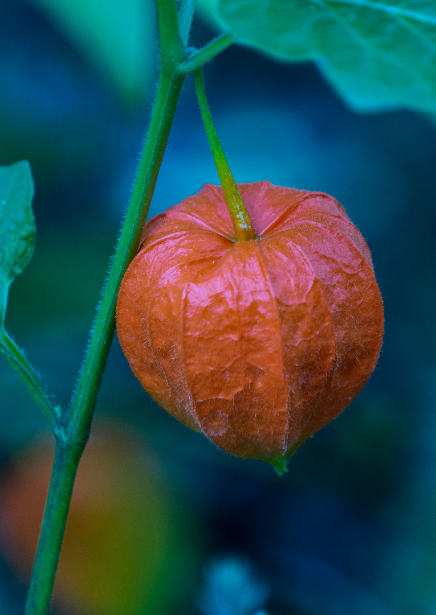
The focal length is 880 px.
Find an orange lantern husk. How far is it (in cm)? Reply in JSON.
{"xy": [252, 318], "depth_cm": 14.6}
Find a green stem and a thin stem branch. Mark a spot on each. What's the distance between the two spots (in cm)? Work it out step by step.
Green stem: at (125, 253), depth ≈ 15.6 cm
Thin stem branch: at (223, 169), depth ≈ 15.3 cm
Difference in the image plane ≈ 2.3 cm
Depth difference = 15.6 - 15.3 = 0.3 cm
Straight-line distance = √(difference in the image plane² + depth difference²) = √(2.3² + 0.3²) = 2.3 cm
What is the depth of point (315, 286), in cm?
14.9
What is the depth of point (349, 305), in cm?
15.2
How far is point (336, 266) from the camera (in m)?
0.15
